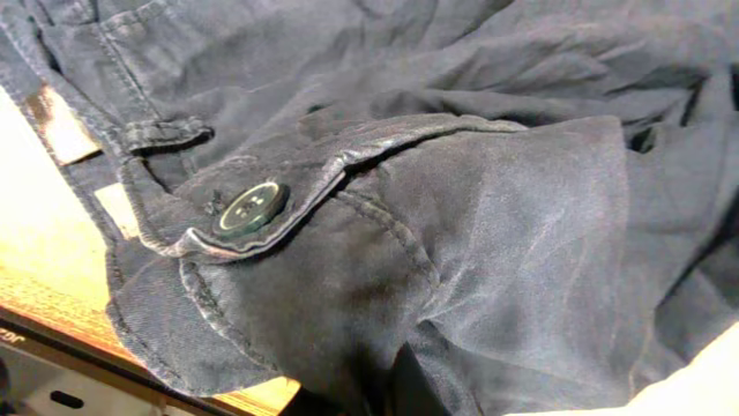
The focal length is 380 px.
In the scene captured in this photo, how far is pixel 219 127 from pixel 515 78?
177mm

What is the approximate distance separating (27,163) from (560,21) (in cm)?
30.7

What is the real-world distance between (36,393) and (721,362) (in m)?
0.481

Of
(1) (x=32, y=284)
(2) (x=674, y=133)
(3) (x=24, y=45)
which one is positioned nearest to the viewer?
(3) (x=24, y=45)

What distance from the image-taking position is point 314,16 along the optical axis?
0.202 m

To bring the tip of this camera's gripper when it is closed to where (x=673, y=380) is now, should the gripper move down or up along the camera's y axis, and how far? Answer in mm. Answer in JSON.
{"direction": "down", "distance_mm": 109}

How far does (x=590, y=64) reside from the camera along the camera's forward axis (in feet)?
0.780

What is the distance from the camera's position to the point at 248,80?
20.6 centimetres

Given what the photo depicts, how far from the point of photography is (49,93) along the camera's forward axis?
182 mm

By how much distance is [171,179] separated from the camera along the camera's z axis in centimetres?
20.0

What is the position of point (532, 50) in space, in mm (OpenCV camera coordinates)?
(99, -96, 225)

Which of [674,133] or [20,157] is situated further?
[674,133]

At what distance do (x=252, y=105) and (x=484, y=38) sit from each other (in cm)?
14.1

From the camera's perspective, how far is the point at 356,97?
0.705 ft

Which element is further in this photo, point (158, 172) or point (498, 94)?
point (498, 94)

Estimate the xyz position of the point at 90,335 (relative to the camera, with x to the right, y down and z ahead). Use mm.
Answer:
(-154, 70, 205)

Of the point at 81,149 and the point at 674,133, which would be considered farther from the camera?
the point at 674,133

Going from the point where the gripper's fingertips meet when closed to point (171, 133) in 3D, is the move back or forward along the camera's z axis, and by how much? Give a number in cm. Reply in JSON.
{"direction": "forward", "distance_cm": 10.1}

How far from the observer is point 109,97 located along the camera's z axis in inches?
7.44

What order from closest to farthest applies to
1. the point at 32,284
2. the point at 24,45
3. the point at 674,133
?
the point at 24,45 < the point at 32,284 < the point at 674,133

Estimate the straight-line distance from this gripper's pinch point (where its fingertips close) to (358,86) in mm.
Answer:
159

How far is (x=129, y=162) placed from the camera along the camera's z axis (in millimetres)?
192

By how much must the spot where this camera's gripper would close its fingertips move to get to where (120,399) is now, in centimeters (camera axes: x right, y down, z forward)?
(-12.5, 6.3, 9.2)

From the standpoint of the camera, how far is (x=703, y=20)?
243mm

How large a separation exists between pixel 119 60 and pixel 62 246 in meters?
0.102

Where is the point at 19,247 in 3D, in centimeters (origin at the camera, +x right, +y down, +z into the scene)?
(-18.1, 2.0, 19.1)

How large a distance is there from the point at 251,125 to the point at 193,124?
30 mm
